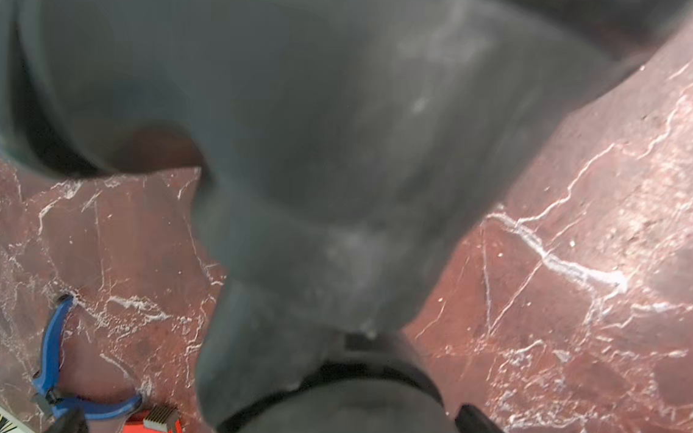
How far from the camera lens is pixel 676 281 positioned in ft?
0.846

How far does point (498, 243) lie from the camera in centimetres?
27.1

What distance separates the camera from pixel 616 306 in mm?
267

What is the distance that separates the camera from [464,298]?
284 mm

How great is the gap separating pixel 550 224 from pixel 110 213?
329mm

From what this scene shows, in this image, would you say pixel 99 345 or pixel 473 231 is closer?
pixel 473 231

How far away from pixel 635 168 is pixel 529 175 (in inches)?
1.88

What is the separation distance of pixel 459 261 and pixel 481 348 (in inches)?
2.21

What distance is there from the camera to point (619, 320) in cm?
26.9

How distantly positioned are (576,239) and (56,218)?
0.411 metres

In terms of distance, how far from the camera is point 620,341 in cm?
27.2

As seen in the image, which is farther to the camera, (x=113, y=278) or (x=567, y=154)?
(x=113, y=278)

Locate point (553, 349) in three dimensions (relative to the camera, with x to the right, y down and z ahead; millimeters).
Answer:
(120, 74, 281)

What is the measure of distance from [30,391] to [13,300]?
106 millimetres

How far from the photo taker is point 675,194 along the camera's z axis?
9.71 inches

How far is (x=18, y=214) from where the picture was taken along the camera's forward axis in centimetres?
35.7

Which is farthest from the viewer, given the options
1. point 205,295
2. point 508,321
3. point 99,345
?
point 99,345

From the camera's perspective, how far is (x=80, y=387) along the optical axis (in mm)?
396

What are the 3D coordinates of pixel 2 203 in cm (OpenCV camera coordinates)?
(-35.1, -1.1, 35.9)

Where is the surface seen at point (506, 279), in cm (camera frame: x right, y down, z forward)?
(9.3, 3.4, 27.5)

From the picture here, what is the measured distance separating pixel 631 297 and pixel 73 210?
1.362ft

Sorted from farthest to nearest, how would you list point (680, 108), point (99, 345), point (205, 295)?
point (99, 345)
point (205, 295)
point (680, 108)

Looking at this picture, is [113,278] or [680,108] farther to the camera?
[113,278]
